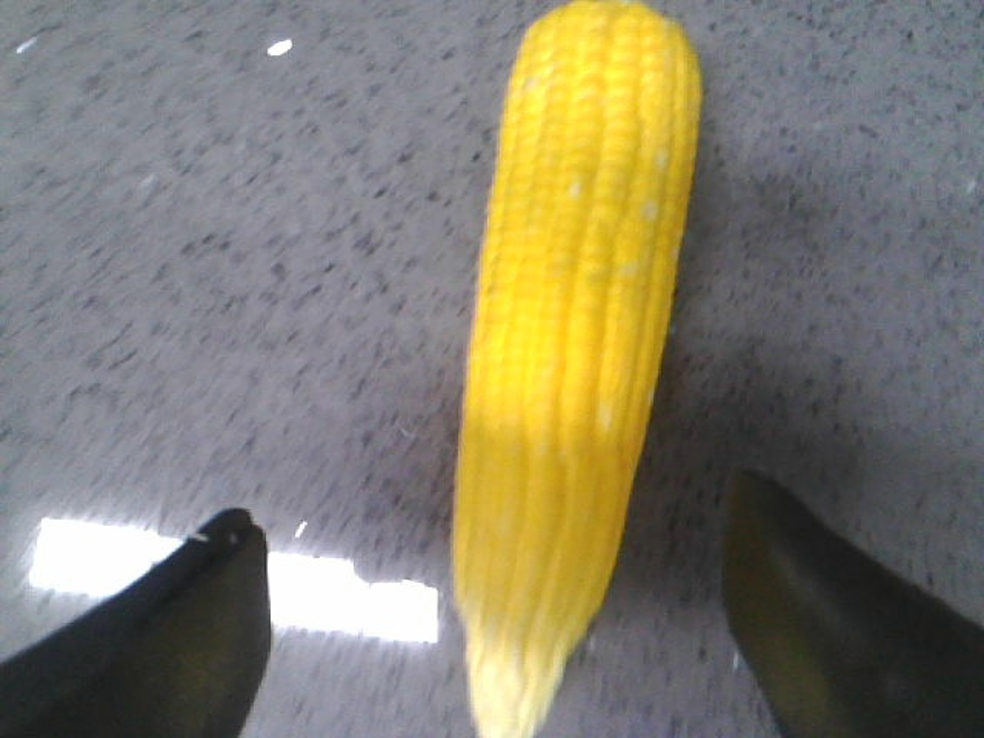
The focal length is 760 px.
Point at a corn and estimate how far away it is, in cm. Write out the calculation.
Position in the image: (589, 199)
Opposite edges: (469, 356), (653, 384)
Apparent size = √((653 - 469)² + (384 - 356)²) = 186 px
True size ≈ 4.6 cm
Depth = focal length × true size / apparent size = 760 × 4.6 / 186 = 18.8 cm
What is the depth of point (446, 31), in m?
0.230
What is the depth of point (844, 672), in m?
0.084
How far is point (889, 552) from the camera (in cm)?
21.6
